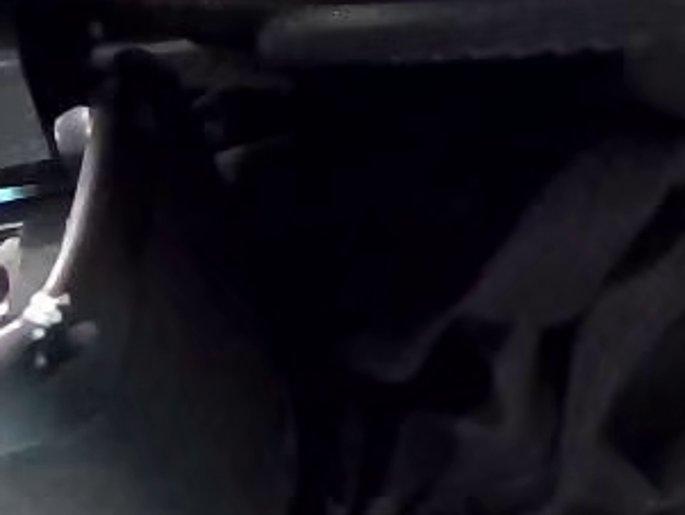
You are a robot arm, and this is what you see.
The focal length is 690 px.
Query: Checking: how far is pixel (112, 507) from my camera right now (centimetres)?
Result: Around 7.0 cm
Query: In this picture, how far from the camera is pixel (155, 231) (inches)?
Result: Around 2.5 in
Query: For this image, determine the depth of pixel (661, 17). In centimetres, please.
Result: Around 6.1 cm
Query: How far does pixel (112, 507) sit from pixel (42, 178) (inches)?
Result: Around 1.3 in
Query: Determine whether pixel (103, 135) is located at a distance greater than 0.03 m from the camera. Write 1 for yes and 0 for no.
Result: 1
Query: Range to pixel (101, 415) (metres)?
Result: Around 0.061 m
